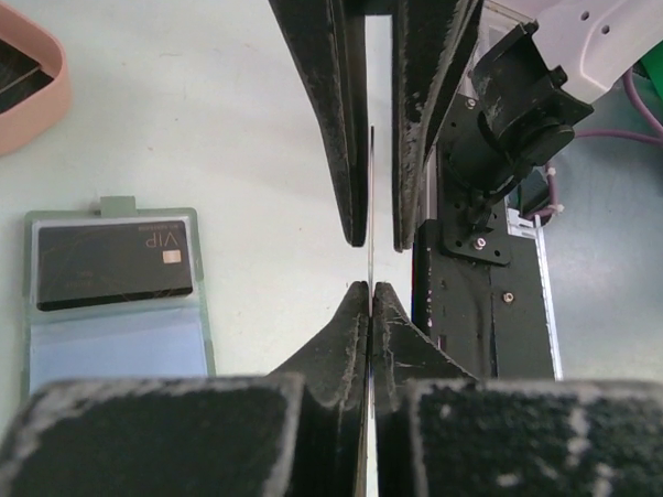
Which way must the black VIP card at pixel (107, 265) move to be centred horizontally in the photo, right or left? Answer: right
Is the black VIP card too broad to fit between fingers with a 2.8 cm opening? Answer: yes
